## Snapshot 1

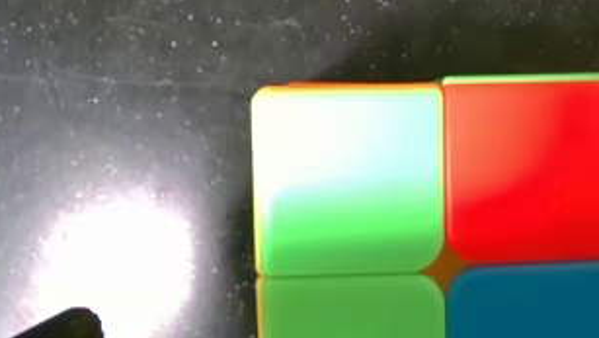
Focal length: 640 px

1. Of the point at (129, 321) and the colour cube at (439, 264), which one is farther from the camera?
the point at (129, 321)
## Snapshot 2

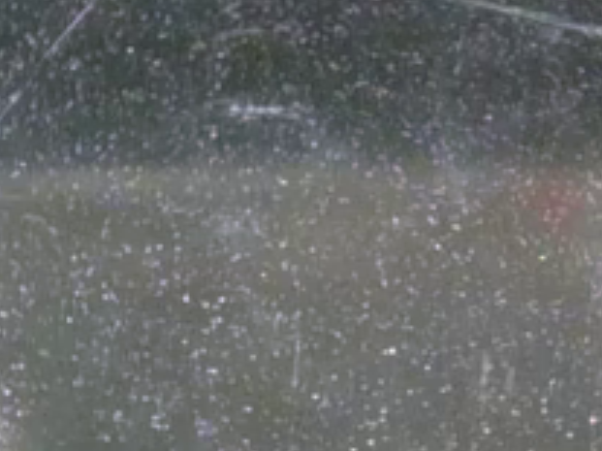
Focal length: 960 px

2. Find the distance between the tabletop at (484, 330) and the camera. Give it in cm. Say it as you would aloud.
twenty centimetres
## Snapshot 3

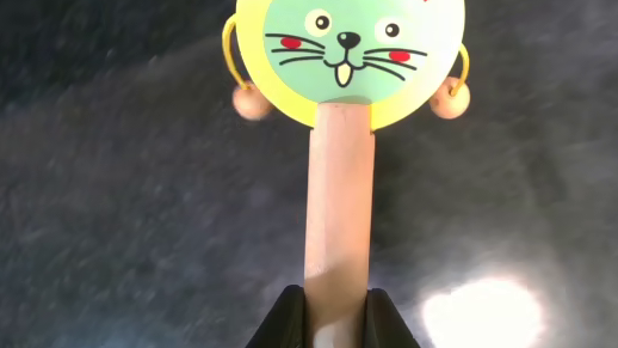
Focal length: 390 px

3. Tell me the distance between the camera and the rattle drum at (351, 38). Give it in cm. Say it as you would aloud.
eight centimetres
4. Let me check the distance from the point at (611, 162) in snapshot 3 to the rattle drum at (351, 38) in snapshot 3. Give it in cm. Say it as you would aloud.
twenty-one centimetres
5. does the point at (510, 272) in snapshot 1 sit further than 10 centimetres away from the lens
nope
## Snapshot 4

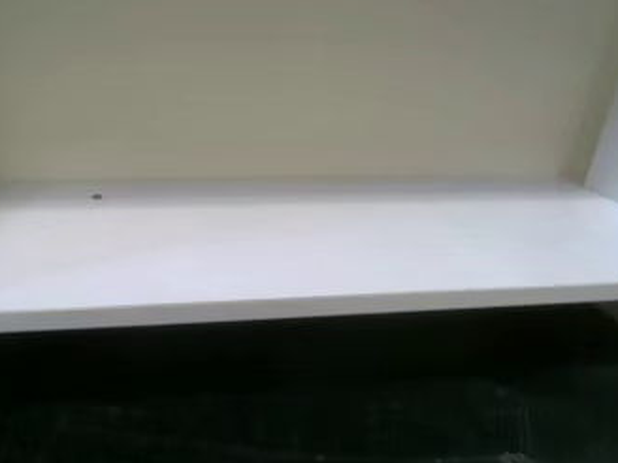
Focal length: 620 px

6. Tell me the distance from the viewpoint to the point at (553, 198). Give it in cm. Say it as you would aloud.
fifty-five centimetres
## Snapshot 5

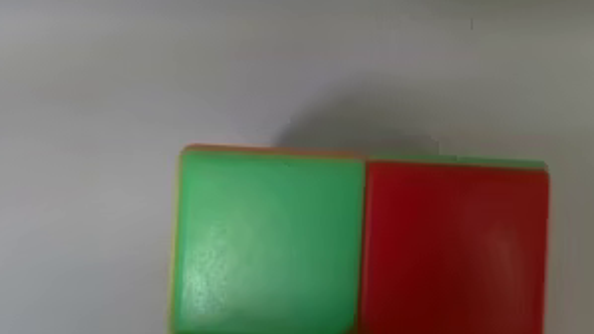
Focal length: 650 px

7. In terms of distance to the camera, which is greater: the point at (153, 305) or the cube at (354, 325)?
the point at (153, 305)
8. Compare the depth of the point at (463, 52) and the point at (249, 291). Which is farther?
the point at (463, 52)
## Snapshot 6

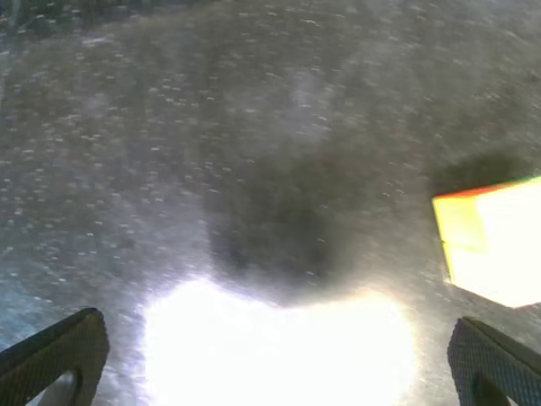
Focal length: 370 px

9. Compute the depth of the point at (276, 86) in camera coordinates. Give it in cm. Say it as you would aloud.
twenty-two centimetres
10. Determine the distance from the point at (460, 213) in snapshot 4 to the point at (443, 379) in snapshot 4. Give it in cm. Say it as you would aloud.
thirteen centimetres
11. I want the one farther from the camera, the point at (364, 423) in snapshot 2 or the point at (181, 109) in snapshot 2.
the point at (181, 109) in snapshot 2
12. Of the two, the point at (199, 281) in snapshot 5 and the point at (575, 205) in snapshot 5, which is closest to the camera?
the point at (199, 281) in snapshot 5
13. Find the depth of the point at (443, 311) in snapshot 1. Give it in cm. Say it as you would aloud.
eight centimetres
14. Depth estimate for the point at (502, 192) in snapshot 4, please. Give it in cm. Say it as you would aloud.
fifty-five centimetres
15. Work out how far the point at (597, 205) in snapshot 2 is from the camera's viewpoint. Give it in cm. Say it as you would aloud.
twenty-two centimetres
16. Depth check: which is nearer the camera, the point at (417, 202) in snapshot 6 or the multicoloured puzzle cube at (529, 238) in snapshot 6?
the multicoloured puzzle cube at (529, 238) in snapshot 6
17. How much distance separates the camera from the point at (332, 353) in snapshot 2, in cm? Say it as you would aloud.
twenty centimetres
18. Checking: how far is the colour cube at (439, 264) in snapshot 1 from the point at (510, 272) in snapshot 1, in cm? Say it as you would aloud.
one centimetre
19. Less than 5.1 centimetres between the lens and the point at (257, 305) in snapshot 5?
nope
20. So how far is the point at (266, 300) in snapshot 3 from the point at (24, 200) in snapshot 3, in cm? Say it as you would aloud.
seventeen centimetres
